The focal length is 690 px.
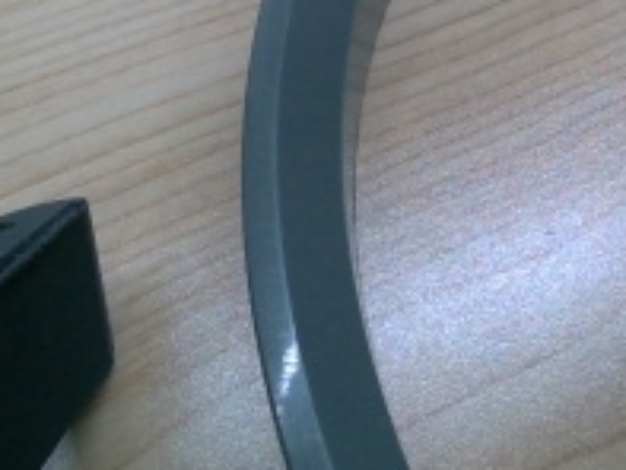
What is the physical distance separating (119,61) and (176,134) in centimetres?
1.8

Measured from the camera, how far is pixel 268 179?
3.16 inches

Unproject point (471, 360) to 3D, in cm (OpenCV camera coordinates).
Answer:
(2.2, 1.7, 9.2)

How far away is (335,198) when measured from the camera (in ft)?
0.27

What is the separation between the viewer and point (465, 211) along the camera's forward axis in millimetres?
101

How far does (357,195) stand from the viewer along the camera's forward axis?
104 millimetres

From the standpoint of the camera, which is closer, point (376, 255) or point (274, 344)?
point (274, 344)

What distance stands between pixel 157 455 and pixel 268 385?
29mm

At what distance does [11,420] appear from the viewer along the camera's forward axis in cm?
7.1

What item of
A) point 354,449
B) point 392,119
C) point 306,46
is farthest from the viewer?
point 392,119

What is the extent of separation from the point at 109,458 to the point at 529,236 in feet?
0.21

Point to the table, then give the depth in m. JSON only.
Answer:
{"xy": [624, 261], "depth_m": 0.096}

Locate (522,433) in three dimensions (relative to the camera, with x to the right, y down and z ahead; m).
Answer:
(0.028, 0.026, 0.088)

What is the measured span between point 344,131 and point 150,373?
0.04 meters

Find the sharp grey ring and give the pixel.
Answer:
(293, 261)

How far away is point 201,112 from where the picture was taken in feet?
0.37

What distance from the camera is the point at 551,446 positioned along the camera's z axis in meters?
0.09

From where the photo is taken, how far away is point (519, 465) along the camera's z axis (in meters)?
0.09

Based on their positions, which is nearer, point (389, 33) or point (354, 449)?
point (354, 449)
